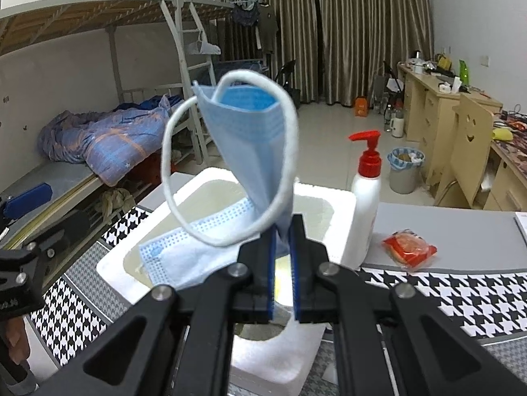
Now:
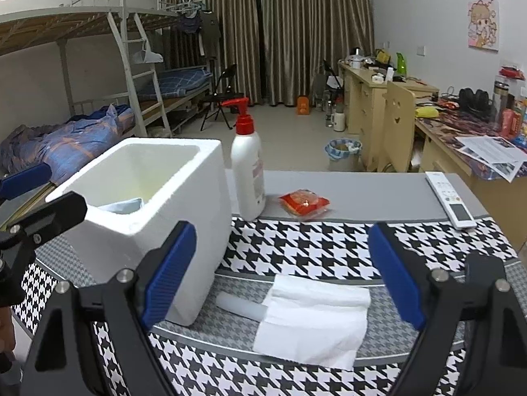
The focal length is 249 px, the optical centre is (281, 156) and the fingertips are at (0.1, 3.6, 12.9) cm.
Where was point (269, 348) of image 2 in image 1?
out of view
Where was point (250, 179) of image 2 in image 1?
[367, 228]
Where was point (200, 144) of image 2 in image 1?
[329, 199]
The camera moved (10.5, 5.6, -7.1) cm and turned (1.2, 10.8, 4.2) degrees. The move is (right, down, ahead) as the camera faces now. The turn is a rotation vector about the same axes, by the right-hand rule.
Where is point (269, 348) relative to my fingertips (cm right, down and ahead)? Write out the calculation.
Match in image 1: out of view, so can't triangulate
Depth by eye ≈ 18.6 cm
Right of the camera ≈ -1.1 cm
Down from the camera ≈ 18.3 cm
From the fingertips = (right, down, depth) − fingertips = (-1.1, 18.3, 18.6) − (0.1, 3.6, 12.9) = (-1.2, 14.7, 5.7) cm
Between the fingers? no
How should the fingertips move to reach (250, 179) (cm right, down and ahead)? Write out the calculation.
Match in image 1: (367, 228)
Lens distortion: too large to triangulate
Depth by eye ≈ 37.2 cm
Right of the camera ≈ -4.7 cm
Down from the camera ≈ 3.3 cm
From the fingertips = (right, down, depth) − fingertips = (-4.7, 3.3, 37.2) − (0.1, 3.6, 12.9) = (-4.8, -0.3, 24.3) cm
Between the fingers? no
